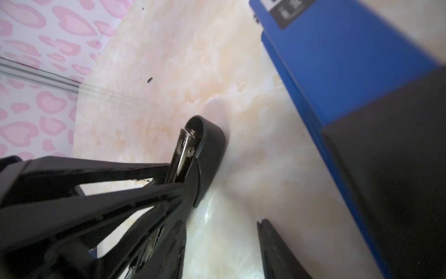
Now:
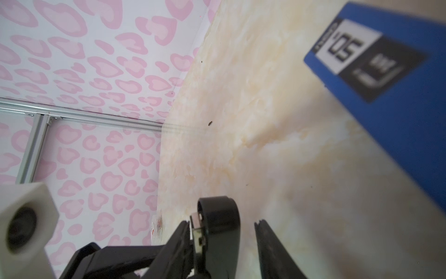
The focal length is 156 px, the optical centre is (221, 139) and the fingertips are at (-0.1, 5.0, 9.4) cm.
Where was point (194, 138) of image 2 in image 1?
[127, 96]
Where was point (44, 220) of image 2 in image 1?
out of view
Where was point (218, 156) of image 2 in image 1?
[157, 115]
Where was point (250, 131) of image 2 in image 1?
[195, 86]
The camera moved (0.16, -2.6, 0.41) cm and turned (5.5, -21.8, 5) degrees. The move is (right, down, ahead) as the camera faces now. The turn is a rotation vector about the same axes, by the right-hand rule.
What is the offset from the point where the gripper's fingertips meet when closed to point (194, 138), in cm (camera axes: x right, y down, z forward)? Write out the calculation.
In image 1: (127, 96)
Lens distortion: small, but non-square pixels can throw off triangulation
Depth by eye: about 29.6 cm
Right of the camera = (x - centre x) * depth / focal length = (194 - 221) * 29.6 / 156 = -5.1 cm
Down from the camera = (y - centre y) * depth / focal length = (138 - 139) * 29.6 / 156 = -0.2 cm
Offset = (right, down, depth) - fingertips = (-5.1, -0.2, 29.6) - (-0.1, 5.0, 9.4) = (-5.0, -5.2, 20.2) cm
Between the fingers? no
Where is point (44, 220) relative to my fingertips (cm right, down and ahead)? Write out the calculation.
In image 1: out of view, so can't triangulate
Depth by eye: about 8.6 cm
Right of the camera: about -9.8 cm
Down from the camera: about 4.2 cm
Offset = (right, down, depth) - fingertips = (-9.8, 4.2, 8.6) - (-0.1, 5.0, 9.4) = (-9.7, -0.8, -0.8) cm
Between the fingers? no
